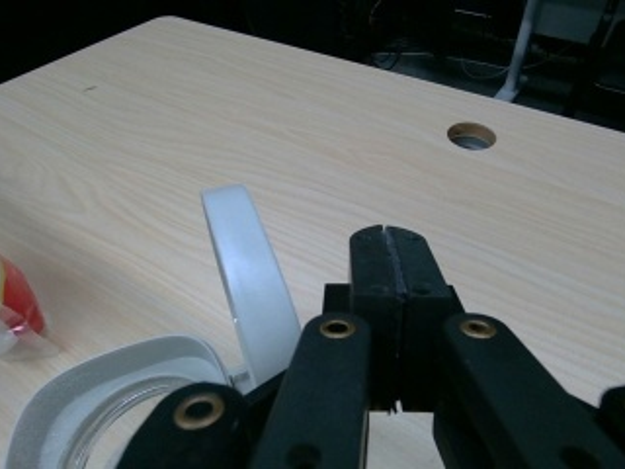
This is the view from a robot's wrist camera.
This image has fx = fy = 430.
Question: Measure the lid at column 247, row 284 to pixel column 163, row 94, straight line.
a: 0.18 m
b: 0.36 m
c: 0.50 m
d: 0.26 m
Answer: c

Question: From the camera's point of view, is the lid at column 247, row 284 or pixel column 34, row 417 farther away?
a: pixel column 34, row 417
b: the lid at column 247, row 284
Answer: a

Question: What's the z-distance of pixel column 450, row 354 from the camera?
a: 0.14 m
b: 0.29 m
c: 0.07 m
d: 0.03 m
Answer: c

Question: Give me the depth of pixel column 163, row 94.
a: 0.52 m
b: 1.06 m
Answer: a

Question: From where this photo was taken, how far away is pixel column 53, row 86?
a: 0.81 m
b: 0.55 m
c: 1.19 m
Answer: b

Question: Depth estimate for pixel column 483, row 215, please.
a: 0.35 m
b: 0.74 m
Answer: a

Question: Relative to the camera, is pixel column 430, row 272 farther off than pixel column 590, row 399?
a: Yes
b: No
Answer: b

